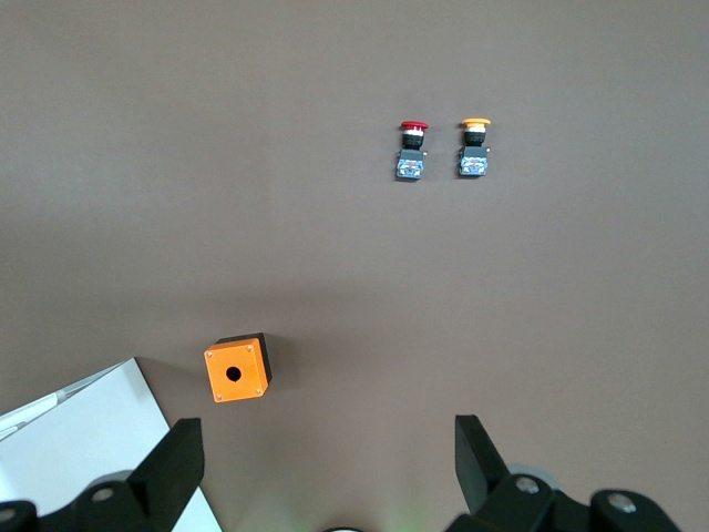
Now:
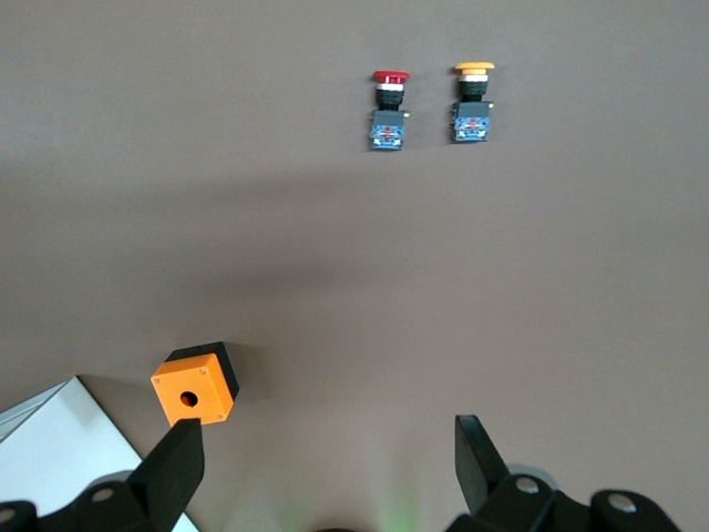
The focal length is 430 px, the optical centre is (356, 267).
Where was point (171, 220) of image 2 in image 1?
[235, 226]
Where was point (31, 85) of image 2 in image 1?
[147, 121]
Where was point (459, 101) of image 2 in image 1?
[464, 146]
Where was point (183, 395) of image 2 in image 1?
[229, 370]
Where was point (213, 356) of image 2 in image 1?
[256, 340]
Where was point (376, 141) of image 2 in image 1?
[401, 171]
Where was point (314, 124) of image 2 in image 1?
[354, 159]
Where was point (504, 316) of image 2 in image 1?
[500, 322]
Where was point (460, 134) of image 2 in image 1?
[465, 169]
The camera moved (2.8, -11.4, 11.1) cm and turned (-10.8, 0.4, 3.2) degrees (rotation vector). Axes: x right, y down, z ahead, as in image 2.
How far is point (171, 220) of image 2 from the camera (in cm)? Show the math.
Same point in image 1: (235, 226)
Lens distortion: small
Without the rotation = (235, 226) rotated by (10.8, -0.4, -3.2) degrees = (223, 149)
Parallax in y = 149 - 220 = -71 px
Pixels from centre = 149 - 267 = -118 px
Depth = (focal length * move down - pixels from centre * move ahead) / parallax = (430 * (-11.4) - (-118) * 11.1) / (-71) = (-4902 - (-1309.8)) / (-71) = -3592.2 / (-71) = 50.6 cm
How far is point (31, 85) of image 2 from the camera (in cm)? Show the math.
Same point in image 1: (147, 121)
Lens distortion: small
Without the rotation = (147, 121) rotated by (10.8, -0.4, -3.2) degrees = (114, 36)
Parallax in x = 114 - 31 = 83 px
Pixels from centre = 114 - 356 = -242 px
Depth = (focal length * move right - pixels from centre * move ahead) / parallax = (430 * 2.8 - (-242) * 11.1) / 83 = (1204 - (-2686.2)) / 83 = 3890.2 / 83 = 46.9 cm
